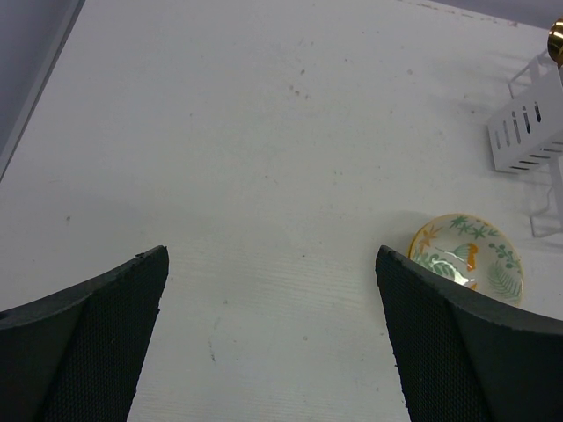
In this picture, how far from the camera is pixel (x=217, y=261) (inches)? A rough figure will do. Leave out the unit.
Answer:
15
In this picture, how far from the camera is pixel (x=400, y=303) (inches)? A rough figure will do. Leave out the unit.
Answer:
5
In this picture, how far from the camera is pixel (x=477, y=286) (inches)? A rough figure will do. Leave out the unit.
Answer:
15
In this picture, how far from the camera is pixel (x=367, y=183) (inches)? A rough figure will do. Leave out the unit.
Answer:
17
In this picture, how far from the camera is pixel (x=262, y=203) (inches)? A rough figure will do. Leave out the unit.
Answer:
16
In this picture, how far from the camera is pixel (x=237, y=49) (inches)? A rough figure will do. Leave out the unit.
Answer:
19
